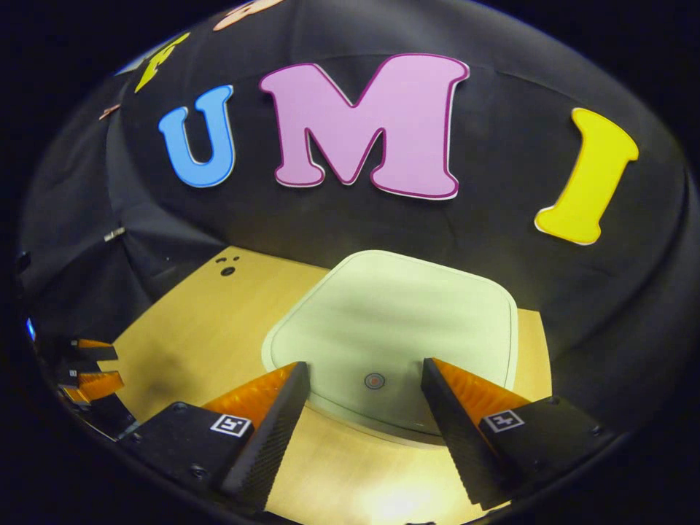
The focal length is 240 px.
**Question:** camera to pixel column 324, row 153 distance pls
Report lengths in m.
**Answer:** 0.356

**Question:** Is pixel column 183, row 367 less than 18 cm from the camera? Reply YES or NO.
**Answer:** NO.

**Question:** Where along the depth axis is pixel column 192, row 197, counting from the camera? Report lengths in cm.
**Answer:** 56.6

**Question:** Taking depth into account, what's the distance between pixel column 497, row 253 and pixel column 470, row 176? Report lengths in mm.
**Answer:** 177

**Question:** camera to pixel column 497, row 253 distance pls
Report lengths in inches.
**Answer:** 14.8

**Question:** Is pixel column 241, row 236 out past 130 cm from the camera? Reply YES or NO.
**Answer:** NO.

